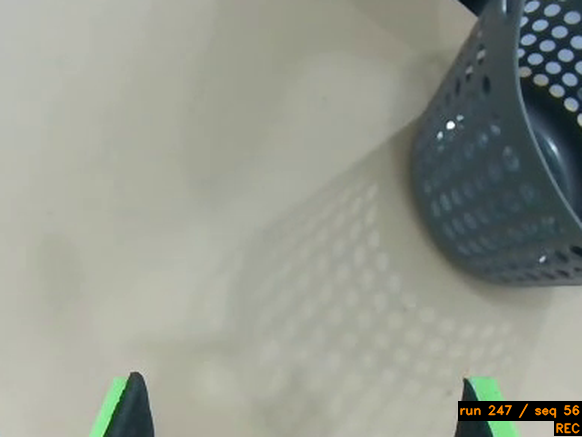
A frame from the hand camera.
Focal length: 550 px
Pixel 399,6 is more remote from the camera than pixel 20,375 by 5.8 in.
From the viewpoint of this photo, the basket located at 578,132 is 18.1 in away.
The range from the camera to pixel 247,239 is 16.7 in.
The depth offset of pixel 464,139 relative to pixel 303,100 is -4.6 in.
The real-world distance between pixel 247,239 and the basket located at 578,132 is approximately 12.5 in.
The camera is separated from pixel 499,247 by 14.7 in.
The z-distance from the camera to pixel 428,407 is 16.5 in.
